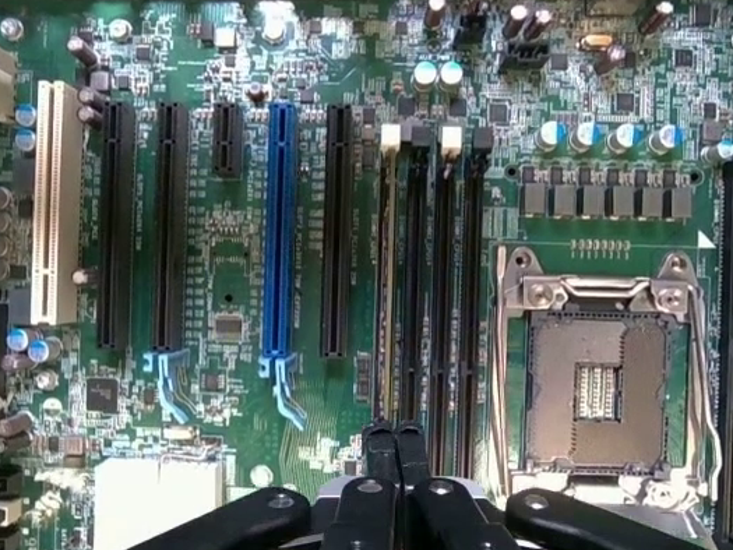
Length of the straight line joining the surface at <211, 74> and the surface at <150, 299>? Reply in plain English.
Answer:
approx 8.7 centimetres
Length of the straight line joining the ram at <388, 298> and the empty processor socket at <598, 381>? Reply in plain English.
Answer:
approx 8.2 centimetres
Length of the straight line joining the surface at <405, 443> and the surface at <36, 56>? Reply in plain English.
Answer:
approx 19.6 centimetres
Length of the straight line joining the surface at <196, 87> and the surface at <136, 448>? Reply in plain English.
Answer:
approx 13.8 centimetres
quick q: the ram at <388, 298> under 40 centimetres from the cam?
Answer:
Yep.
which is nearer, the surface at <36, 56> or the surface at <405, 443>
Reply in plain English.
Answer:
The surface at <405, 443>, I think.
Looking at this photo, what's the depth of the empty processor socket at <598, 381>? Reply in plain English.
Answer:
Roughly 20.0 centimetres.
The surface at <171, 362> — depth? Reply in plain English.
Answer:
The camera is 19.0 centimetres from the surface at <171, 362>.
